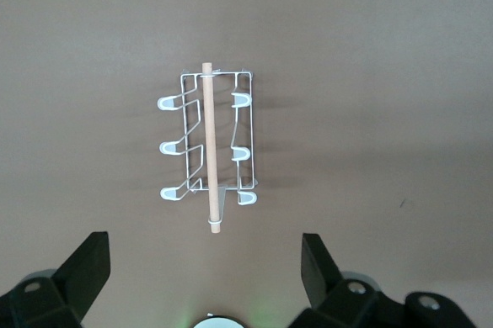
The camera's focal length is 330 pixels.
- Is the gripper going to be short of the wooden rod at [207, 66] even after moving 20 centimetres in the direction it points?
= yes
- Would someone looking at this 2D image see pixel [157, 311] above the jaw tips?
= no
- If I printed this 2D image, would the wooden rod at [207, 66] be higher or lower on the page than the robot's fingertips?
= higher
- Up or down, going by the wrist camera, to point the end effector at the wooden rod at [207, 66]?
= up
